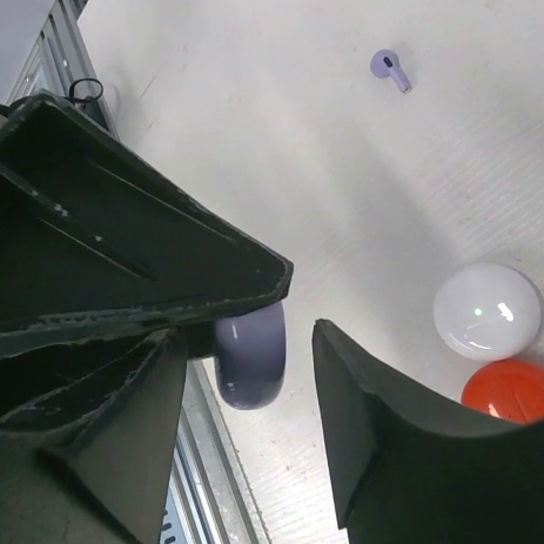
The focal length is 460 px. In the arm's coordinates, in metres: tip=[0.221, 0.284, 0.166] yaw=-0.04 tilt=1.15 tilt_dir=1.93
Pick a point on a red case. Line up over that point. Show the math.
Red case: pixel (517, 391)
Spot straight below the gripper: (250, 326)
Gap right in the picture ≈ 0.050 m
Gap up in the picture ≈ -0.030 m
Picture right, in the arm's axes = (cos(yaw), sin(yaw)) = (cos(-0.04), sin(-0.04)) = (0.999, -0.040)
Picture up, in the arm's axes = (-sin(yaw), cos(yaw)) = (0.040, 0.999)
Move = gap right × picture right + gap up × picture up = 0.050 × (0.999, -0.040) + (-0.030) × (0.040, 0.999) = (0.049, -0.032) m
New position = tip + move = (0.221, 0.284) + (0.049, -0.032) = (0.270, 0.252) m
Length of the move = √(0.049² + (-0.032)²) = 0.059 m
Lined up before moving (within 0.02 m)? 0.059 ≥ 0.02, so no
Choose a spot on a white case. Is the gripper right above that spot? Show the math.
White case: pixel (485, 310)
Spot straight below the gripper: (250, 326)
Gap right in the picture ≈ 0.039 m
Gap up in the picture ≈ 0.008 m
Picture right, in the arm's axes = (cos(yaw), sin(yaw)) = (cos(-0.04), sin(-0.04)) = (0.999, -0.040)
Picture up, in the arm's axes = (-sin(yaw), cos(yaw)) = (0.040, 0.999)
Move = gap right × picture right + gap up × picture up = 0.039 × (0.999, -0.040) + 0.008 × (0.040, 0.999) = (0.039, 0.006) m
New position = tip + move = (0.221, 0.284) + (0.039, 0.006) = (0.260, 0.290) m
Length of the move = √(0.039² + 0.006²) = 0.039 m
Lined up (within 0.02 m)? 0.039 ≥ 0.02, so no
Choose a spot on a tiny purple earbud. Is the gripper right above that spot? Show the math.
Tiny purple earbud: pixel (390, 69)
Spot straight below the gripper: (250, 326)
Gap right in the picture ≈ -0.008 m (measured in the arm's xy plane; from this camera angle, the point appears right of the landing spot)
Gap up in the picture ≈ 0.155 m
Picture right, in the arm's axes = (cos(yaw), sin(yaw)) = (cos(-0.04), sin(-0.04)) = (0.999, -0.040)
Picture up, in the arm's axes = (-sin(yaw), cos(yaw)) = (0.040, 0.999)
Move = gap right × picture right + gap up × picture up = -0.008 × (0.999, -0.040) + 0.155 × (0.040, 0.999) = (-0.002, 0.155) m
New position = tip + move = (0.221, 0.284) + (-0.002, 0.155) = (0.219, 0.439) m
Length of the move = √((-0.002)² + 0.155²) = 0.155 m
Lined up (within 0.02 m)? 0.155 ≥ 0.02, so no
